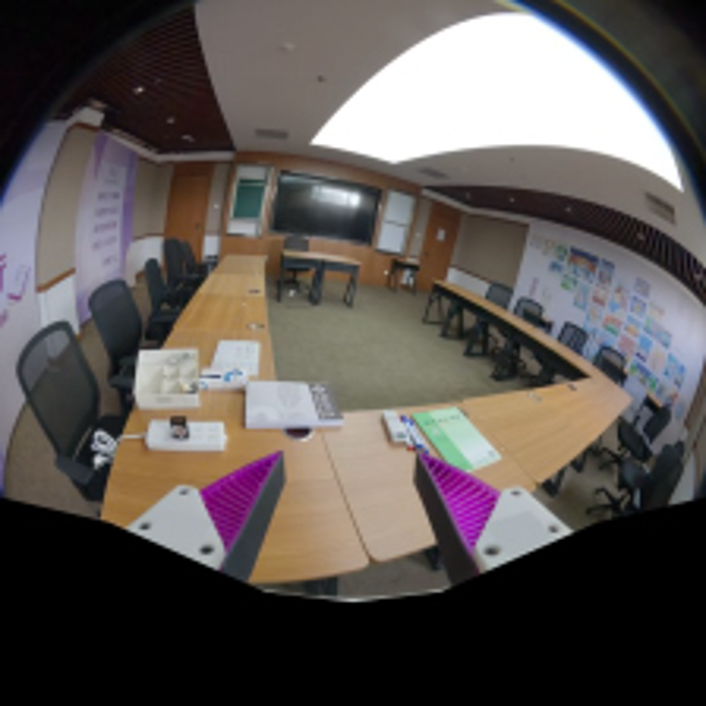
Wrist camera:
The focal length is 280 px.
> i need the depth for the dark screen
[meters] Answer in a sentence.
The z-distance from the camera to the dark screen is 5.19 metres.
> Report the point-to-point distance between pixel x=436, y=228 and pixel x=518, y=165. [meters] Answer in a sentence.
The distance separating pixel x=436, y=228 and pixel x=518, y=165 is roughly 4.17 metres.
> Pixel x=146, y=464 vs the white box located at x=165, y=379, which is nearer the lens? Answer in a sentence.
Depth-wise, of pixel x=146, y=464 and the white box located at x=165, y=379, the nearer is pixel x=146, y=464.
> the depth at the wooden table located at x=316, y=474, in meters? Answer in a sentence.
The distance between the camera and the wooden table located at x=316, y=474 comes out to 0.62 metres.
